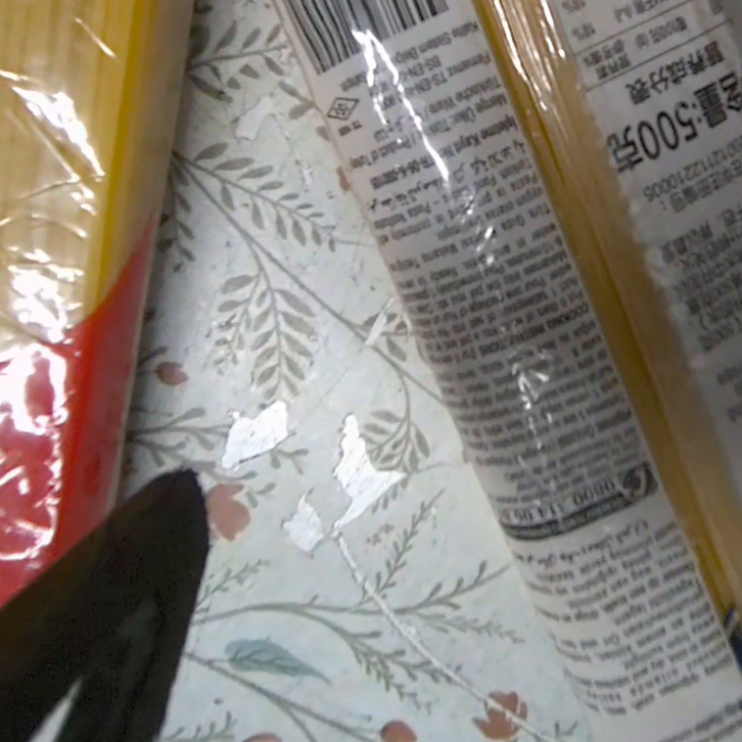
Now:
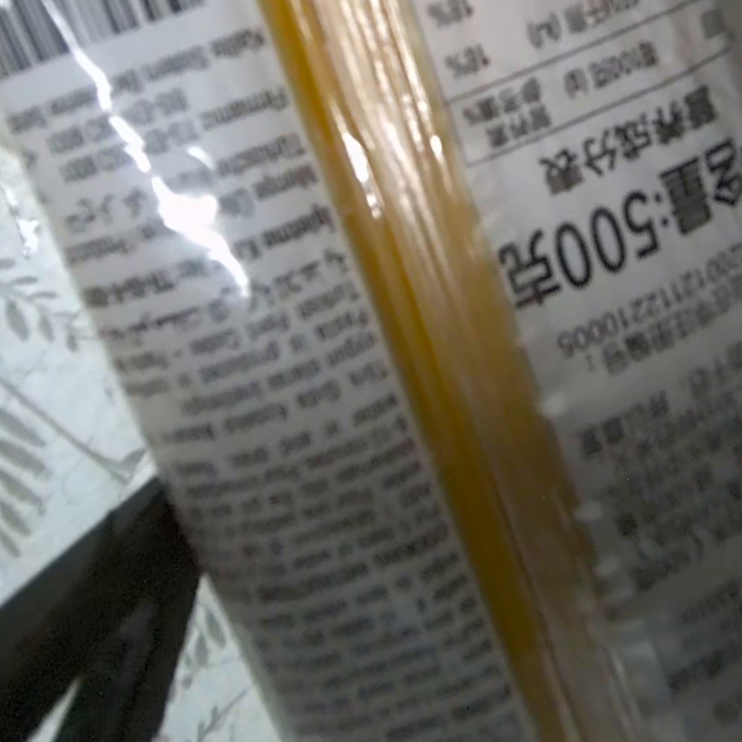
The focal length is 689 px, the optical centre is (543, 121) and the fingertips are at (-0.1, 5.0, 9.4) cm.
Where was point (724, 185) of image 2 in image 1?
[732, 99]
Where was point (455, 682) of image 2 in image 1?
[597, 403]
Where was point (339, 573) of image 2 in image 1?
[528, 332]
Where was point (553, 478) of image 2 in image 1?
[646, 274]
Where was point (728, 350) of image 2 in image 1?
out of view
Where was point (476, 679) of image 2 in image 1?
[610, 402]
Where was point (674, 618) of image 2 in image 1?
[727, 370]
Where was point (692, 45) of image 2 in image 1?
[705, 18]
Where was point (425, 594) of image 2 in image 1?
[577, 345]
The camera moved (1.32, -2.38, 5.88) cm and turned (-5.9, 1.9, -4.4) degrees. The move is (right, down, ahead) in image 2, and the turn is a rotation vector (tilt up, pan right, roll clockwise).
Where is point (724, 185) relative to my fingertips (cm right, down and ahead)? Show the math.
Match in image 1: (732, 99)
Lens distortion: small
With the camera's turn undone = (732, 99) rotated by (5.9, -1.9, 4.4) degrees = (713, 42)
Shift in y = 42 - 185 = -143 px
Pixels from centre = 42 - 121 = -79 px
Depth = (focal length × move down - pixels from centre × move ahead) / shift = (689 × (-2.38) - (-79) × 5.88) / (-143) = (-1639.82 - (-464.52)) / (-143) = -1175.3 / (-143) = 8.2 cm
Right of the camera = (x - centre x) × depth / focal length = (724 - 543) × 8.2 / 689 = 2.2 cm
Down from the camera = (y - centre y) × depth / focal length = (185 - 121) × 8.2 / 689 = 0.8 cm
Offset = (right, down, depth) - fingertips = (2.2, 0.8, 8.2) - (-0.1, 5.0, 9.4) = (2.3, -4.2, -1.2) cm
Would closing now pinch that exact spot? no
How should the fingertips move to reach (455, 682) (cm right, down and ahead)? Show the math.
Match in image 1: (597, 403)
Lens distortion: small
With the camera's turn undone = (597, 403) rotated by (5.9, -1.9, 4.4) degrees = (554, 325)
Shift in y = 325 - 682 = -357 px
Pixels from centre = 325 - 121 = 204 px
Depth = (focal length × move down - pixels from centre × move ahead) / shift = (689 × (-2.38) - 204 × 5.88) / (-357) = (-1639.82 - 1199.52) / (-357) = -2839.34 / (-357) = 8.0 cm
Right of the camera ≈ -1.0 cm
Down from the camera ≈ 6.1 cm
Offset = (right, down, depth) - fingertips = (-1.0, 6.1, 8.0) - (-0.1, 5.0, 9.4) = (-0.9, 1.1, -1.4) cm
Would closing now pinch that exact spot? yes
